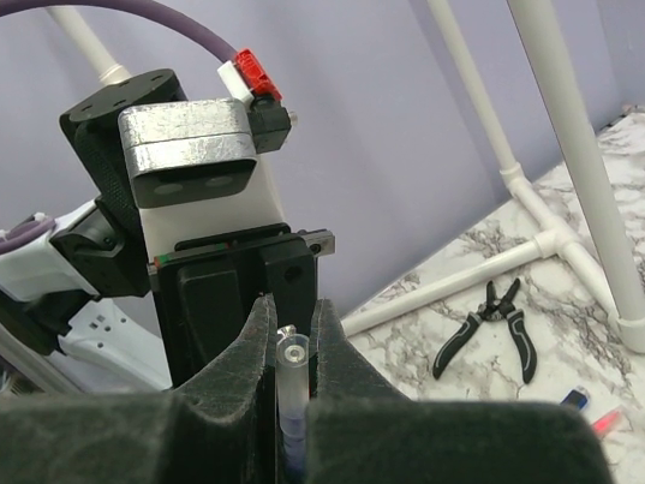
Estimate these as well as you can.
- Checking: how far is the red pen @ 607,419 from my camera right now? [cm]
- 3.1 cm.
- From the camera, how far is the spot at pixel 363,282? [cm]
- Roughly 81.2 cm.
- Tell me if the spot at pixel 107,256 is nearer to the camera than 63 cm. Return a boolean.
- True
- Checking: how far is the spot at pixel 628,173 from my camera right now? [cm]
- Roughly 68.0 cm from the viewpoint.
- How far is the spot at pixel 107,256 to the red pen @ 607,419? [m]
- About 0.293 m apart.
